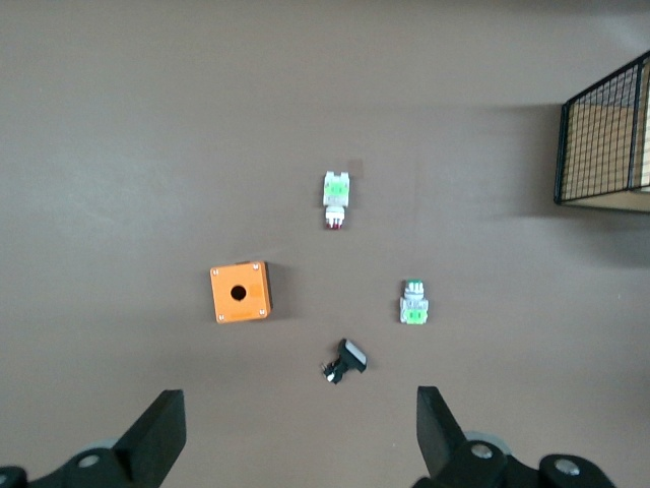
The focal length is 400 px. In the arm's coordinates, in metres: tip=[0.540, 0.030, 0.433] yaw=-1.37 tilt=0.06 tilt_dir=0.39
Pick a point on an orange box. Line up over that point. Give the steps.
Orange box: pixel (240, 285)
Going straight down, the gripper lands at: (325, 281)
Offset right in the picture ≈ -0.118 m
Offset up in the picture ≈ 0.004 m
Picture right, in the arm's axes = (cos(yaw), sin(yaw)) = (cos(-1.37), sin(-1.37)) = (0.199, -0.980)
Picture up, in the arm's axes = (-sin(yaw), cos(yaw)) = (0.980, 0.199)
Move = offset right × picture right + offset up × picture up = -0.118 × (0.199, -0.980) + 0.004 × (0.980, 0.199) = (-0.020, 0.116) m
Goal = tip + move = (0.540, 0.030) + (-0.020, 0.116) = (0.520, 0.146) m
Length of the move = √((-0.020)² + 0.116²) = 0.118 m
Lined up before moving (within 0.02 m)? 0.118 ≥ 0.02, so no
